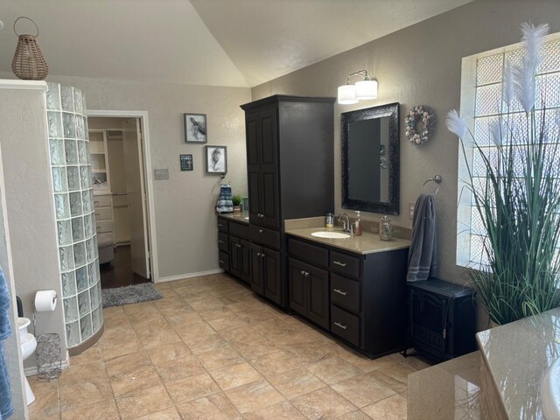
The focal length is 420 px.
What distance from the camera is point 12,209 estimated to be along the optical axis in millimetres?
2936

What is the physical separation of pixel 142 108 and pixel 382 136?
3039 mm

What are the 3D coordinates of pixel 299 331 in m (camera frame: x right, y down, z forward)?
(0.18, 1.08, 3.71)

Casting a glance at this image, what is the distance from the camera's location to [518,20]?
8.02 ft

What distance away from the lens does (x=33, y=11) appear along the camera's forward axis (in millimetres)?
3846

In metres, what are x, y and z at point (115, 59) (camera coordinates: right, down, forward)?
(-1.84, -1.68, 4.62)

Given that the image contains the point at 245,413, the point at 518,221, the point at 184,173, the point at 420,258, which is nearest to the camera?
the point at 518,221

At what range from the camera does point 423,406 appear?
1.97m

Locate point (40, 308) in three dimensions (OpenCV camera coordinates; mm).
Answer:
(-1696, 698, 2943)

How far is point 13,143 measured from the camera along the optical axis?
9.50ft

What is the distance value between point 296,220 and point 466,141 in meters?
1.74

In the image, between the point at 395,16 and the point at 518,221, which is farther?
the point at 395,16

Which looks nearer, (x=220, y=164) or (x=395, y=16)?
(x=395, y=16)

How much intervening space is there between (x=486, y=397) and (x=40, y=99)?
10.4ft

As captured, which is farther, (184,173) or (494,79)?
(184,173)

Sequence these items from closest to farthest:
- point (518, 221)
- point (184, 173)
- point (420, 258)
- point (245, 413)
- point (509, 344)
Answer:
point (509, 344) → point (518, 221) → point (245, 413) → point (420, 258) → point (184, 173)

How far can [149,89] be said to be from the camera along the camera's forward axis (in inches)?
200

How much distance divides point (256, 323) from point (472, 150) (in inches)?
93.9

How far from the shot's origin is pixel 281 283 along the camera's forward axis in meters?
4.07

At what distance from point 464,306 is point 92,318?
2976 millimetres

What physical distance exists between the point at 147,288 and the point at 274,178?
224 centimetres

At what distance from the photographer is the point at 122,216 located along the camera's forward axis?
7742 millimetres

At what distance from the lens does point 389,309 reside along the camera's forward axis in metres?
3.16
